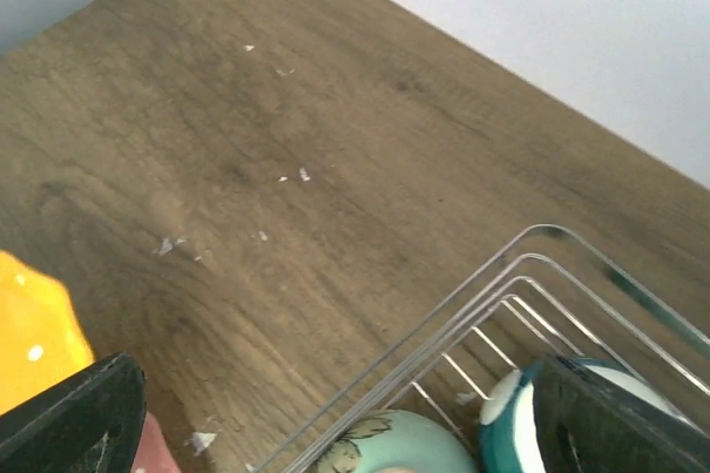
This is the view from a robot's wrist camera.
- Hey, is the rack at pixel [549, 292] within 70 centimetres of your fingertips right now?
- yes
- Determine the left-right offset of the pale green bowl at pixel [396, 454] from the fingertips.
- right 3.2 centimetres
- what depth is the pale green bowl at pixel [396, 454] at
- 25.2 centimetres
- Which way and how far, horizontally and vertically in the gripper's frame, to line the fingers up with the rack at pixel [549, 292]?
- right 17.0 centimetres and down 13.9 centimetres
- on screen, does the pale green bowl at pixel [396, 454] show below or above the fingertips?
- below
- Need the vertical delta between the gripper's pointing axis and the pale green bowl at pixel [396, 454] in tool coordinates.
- down 15.5 centimetres
